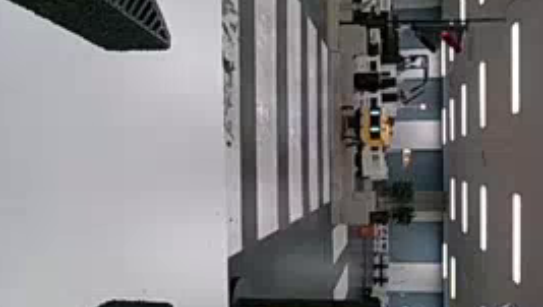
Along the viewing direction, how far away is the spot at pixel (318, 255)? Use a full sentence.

The picture puts the spot at pixel (318, 255) at a depth of 535 cm.

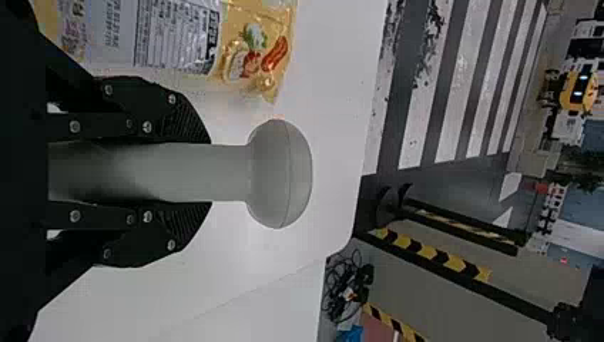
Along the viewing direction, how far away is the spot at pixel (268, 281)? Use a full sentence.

The picture puts the spot at pixel (268, 281) at a depth of 49 cm.

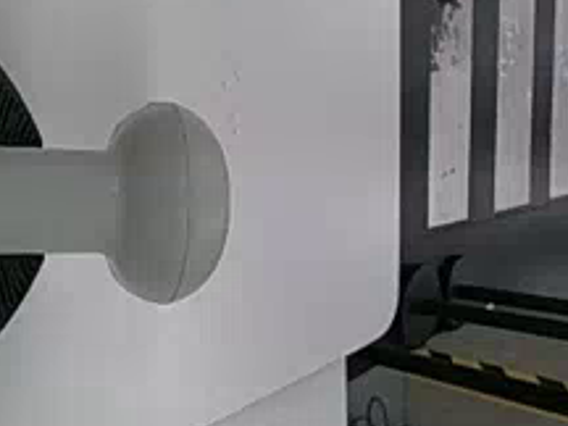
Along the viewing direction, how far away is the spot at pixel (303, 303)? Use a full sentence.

The picture puts the spot at pixel (303, 303) at a depth of 42 cm.

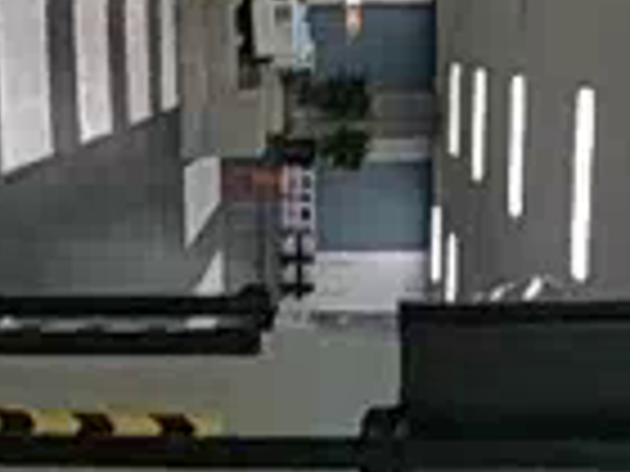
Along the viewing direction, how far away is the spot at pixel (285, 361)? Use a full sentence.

The picture puts the spot at pixel (285, 361) at a depth of 282 cm.

